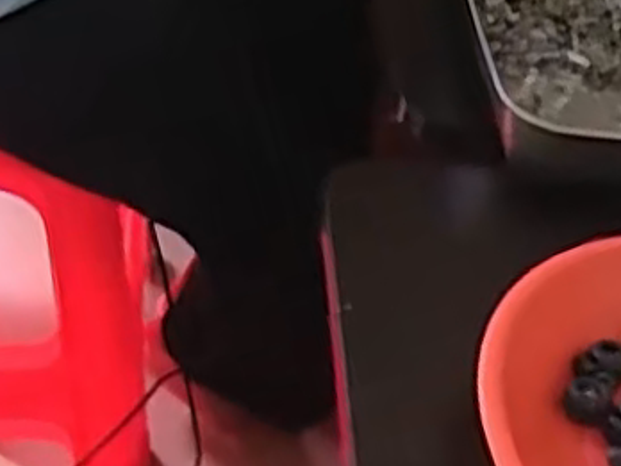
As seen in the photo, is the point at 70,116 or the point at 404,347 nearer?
the point at 404,347

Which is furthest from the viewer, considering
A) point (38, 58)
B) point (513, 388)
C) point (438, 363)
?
point (38, 58)

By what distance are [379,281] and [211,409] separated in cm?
75.0

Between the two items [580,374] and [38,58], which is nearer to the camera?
[580,374]

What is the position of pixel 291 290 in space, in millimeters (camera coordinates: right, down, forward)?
(-17, 51, 991)

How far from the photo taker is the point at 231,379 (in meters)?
1.116

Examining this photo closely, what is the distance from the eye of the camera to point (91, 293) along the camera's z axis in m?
1.002

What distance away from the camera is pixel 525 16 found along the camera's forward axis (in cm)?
60.3

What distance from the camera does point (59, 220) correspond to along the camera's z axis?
0.948m

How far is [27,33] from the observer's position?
2.779 ft

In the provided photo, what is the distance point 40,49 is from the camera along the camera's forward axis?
858 mm

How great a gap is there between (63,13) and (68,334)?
31.4cm

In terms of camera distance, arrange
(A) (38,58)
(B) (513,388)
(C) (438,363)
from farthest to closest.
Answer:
(A) (38,58)
(C) (438,363)
(B) (513,388)

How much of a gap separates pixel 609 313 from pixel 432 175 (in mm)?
131

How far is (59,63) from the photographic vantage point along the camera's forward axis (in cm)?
86.9

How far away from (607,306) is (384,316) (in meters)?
0.166

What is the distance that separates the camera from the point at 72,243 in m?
0.961

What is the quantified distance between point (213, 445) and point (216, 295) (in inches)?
12.09

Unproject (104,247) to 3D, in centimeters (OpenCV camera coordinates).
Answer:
(-17.8, 1.2, 96.7)

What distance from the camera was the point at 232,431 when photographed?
1.300 meters

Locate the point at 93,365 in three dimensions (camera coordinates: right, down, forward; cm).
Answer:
(-20.3, 12.4, 104.9)

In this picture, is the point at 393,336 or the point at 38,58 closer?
the point at 393,336

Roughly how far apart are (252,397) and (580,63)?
2.083ft
